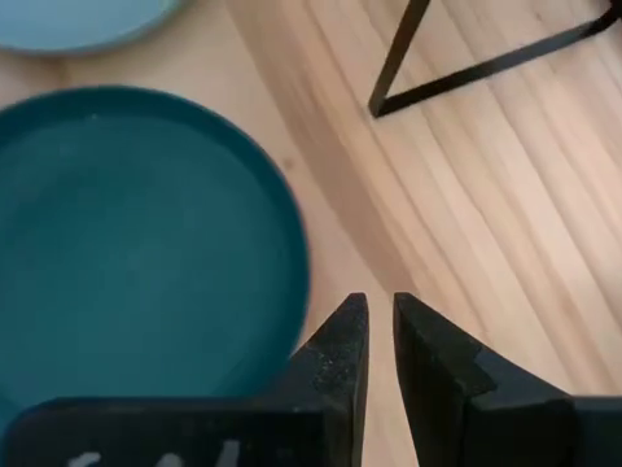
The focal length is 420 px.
Toward the light blue plate near (38,26), the dark teal plate near (121,270) must move in the image in this vertical direction: up.
On the horizontal axis of the image, the light blue plate near (38,26) is positioned relative to the gripper on the left.
As viewed by the camera, the gripper fingers sit, relative to the dark teal plate near (121,270), on the right.
